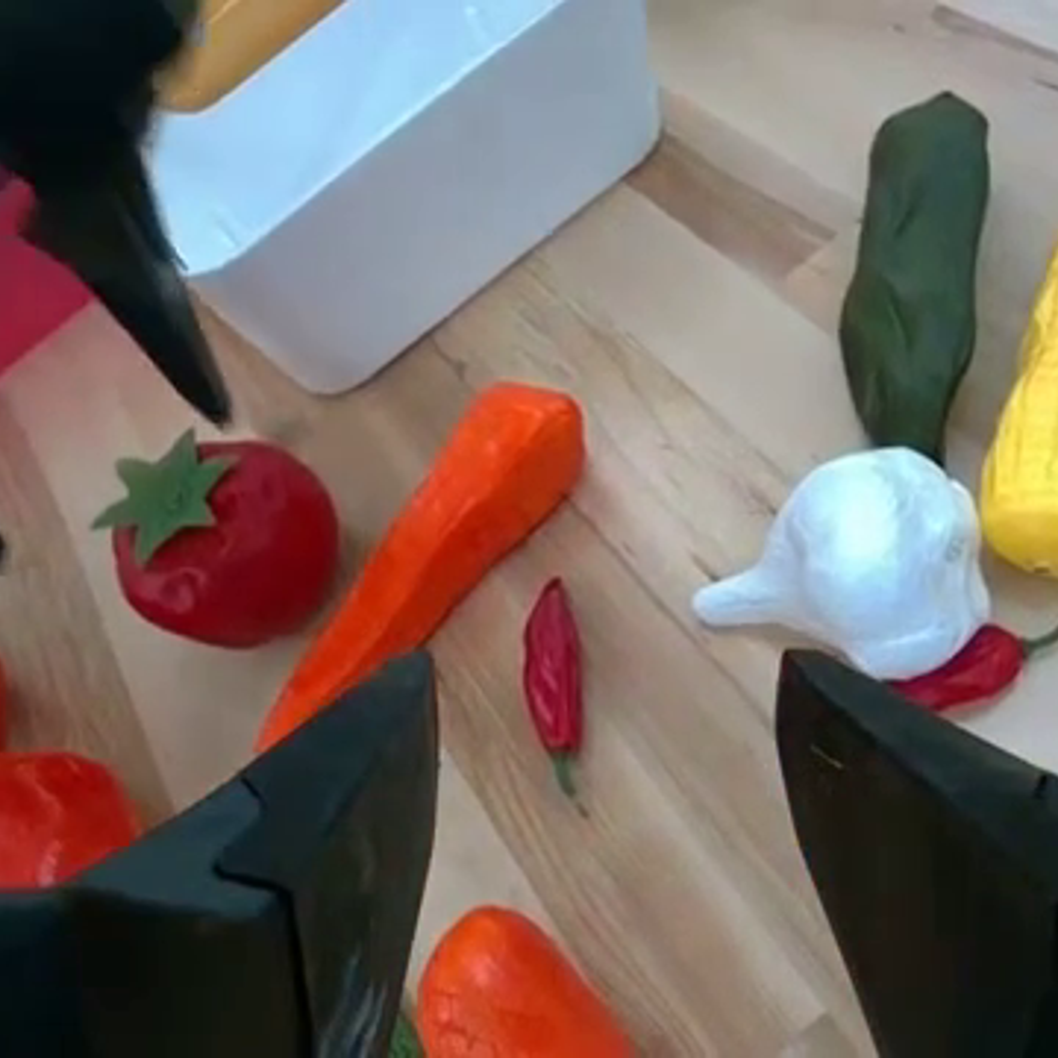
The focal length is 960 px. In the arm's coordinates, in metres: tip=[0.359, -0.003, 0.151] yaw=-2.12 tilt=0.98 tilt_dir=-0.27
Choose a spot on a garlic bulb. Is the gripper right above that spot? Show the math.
Garlic bulb: pixel (862, 577)
Spot straight below the gripper: (803, 930)
Error right in the image ≈ 0.029 m
Error up in the image ≈ 0.064 m
Image right, in the arm's axes = (cos(yaw), sin(yaw)) = (cos(-2.12), sin(-2.12)) = (-0.522, -0.853)
Image up, in the arm's axes = (-sin(yaw), cos(yaw)) = (0.853, -0.522)
Move = error right × image right + error up × image up = 0.029 × (-0.522, -0.853) + 0.064 × (0.853, -0.522) = (0.039, -0.058) m
Target = tip + move = (0.359, -0.003) + (0.039, -0.058) = (0.398, -0.061) m
Length of the move = √(0.039² + (-0.058)²) = 0.070 m
Lined up (within 0.02 m)? 0.070 ≥ 0.02, so no
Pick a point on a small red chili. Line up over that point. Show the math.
Small red chili: pixel (971, 677)
Spot straight below the gripper: (803, 930)
Error right in the image ≈ 0.049 m
Error up in the image ≈ 0.052 m
Image right, in the arm's axes = (cos(yaw), sin(yaw)) = (cos(-2.12), sin(-2.12)) = (-0.522, -0.853)
Image up, in the arm's axes = (-sin(yaw), cos(yaw)) = (0.853, -0.522)
Move = error right × image right + error up × image up = 0.049 × (-0.522, -0.853) + 0.052 × (0.853, -0.522) = (0.019, -0.069) m
Target = tip + move = (0.359, -0.003) + (0.019, -0.069) = (0.378, -0.072) m
Length of the move = √(0.019² + (-0.069)²) = 0.072 m
Lined up before the move (within 0.02 m)? 0.072 ≥ 0.02, so no
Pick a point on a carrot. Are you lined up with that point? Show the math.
Carrot: pixel (509, 465)
Spot straight below the gripper: (803, 930)
Error right in the image ≈ -0.064 m
Error up in the image ≈ 0.131 m
Image right, in the arm's axes = (cos(yaw), sin(yaw)) = (cos(-2.12), sin(-2.12)) = (-0.522, -0.853)
Image up, in the arm's axes = (-sin(yaw), cos(yaw)) = (0.853, -0.522)
Move = error right × image right + error up × image up = -0.064 × (-0.522, -0.853) + 0.131 × (0.853, -0.522) = (0.145, -0.014) m
Target = tip + move = (0.359, -0.003) + (0.145, -0.014) = (0.504, -0.017) m
Length of the move = √(0.145² + (-0.014)²) = 0.146 m
Lined up (within 0.02 m)? 0.146 ≥ 0.02, so no
